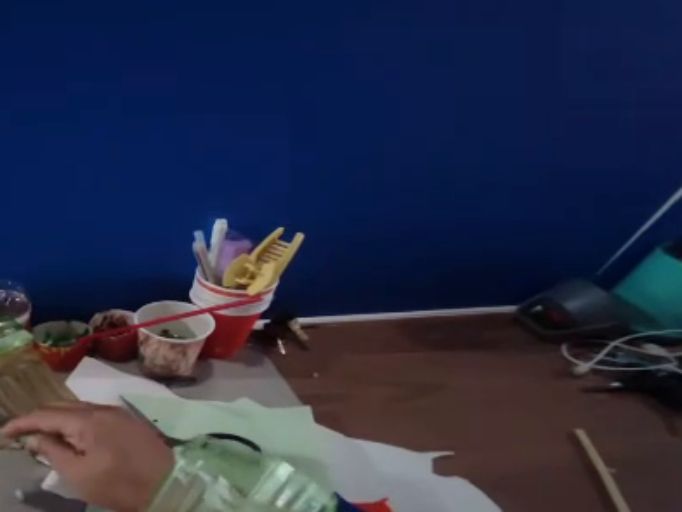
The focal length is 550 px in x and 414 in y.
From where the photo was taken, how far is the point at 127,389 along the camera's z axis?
1.541 ft

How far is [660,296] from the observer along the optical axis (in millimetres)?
790

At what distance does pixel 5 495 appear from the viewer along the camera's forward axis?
0.333 metres

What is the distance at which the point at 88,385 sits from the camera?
0.455 m

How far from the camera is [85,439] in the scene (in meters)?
0.269

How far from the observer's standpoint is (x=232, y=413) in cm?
48.7

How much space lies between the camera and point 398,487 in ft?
1.521

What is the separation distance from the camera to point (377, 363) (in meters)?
0.625
